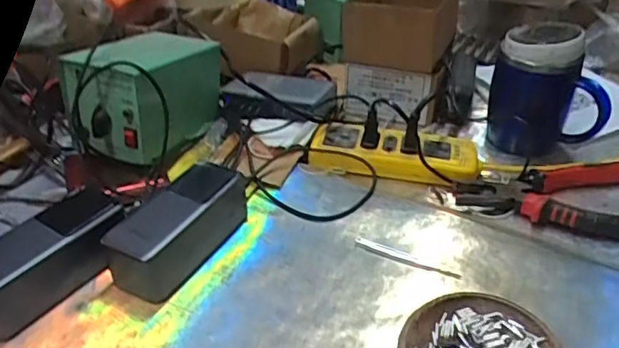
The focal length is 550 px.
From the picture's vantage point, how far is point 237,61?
0.762 m

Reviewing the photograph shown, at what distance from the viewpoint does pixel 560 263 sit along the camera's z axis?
1.533ft

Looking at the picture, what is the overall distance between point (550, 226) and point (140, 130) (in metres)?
0.399

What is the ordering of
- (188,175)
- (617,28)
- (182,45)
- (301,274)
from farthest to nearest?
(617,28) > (182,45) > (188,175) > (301,274)

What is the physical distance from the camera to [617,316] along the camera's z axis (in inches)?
16.57

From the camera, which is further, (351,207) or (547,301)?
(351,207)

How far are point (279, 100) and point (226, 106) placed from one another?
7.5cm

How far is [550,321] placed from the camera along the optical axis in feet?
1.368

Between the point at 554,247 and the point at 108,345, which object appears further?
the point at 554,247

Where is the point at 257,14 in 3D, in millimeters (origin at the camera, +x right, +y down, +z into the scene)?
(-71, -219, 763)

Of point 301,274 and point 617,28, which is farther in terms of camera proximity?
point 617,28

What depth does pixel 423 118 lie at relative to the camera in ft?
2.156

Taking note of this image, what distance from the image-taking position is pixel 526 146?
0.620 metres

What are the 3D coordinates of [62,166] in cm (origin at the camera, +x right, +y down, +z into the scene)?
(-25.7, -0.8, 57.8)

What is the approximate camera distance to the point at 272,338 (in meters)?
0.414

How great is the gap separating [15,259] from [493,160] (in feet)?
1.587

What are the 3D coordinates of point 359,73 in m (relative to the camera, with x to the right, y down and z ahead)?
(0.059, -0.119, 0.656)

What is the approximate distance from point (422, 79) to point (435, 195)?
5.72 inches

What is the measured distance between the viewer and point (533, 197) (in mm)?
533

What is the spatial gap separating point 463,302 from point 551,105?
35.7cm

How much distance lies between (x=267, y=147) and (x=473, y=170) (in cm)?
21.4

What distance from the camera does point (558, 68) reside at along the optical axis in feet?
1.882

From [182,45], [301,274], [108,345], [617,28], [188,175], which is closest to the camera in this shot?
[108,345]
